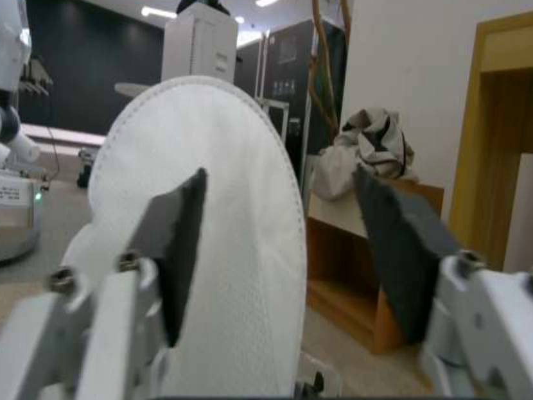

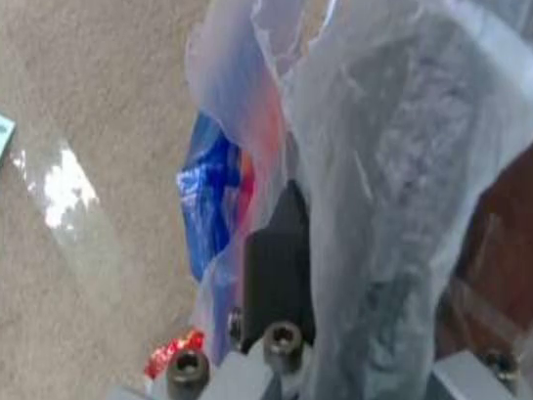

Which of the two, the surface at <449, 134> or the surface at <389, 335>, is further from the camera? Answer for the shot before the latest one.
Looks like the surface at <449, 134>.
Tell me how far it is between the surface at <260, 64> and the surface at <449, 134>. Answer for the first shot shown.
About 6.7 feet, straight-line.
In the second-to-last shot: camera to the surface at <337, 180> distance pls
3.6 feet or so.
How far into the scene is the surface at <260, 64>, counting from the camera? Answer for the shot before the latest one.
Roughly 10.0 feet from the viewpoint.
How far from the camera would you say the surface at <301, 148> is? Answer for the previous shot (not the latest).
The depth is 8.4 feet.
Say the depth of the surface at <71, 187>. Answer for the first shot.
The surface at <71, 187> sits about 8.8 feet away.
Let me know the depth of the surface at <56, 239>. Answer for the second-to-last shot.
Depth: 5.1 feet.
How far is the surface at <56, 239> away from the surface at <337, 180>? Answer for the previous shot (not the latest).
Roughly 4.6 feet in a straight line.
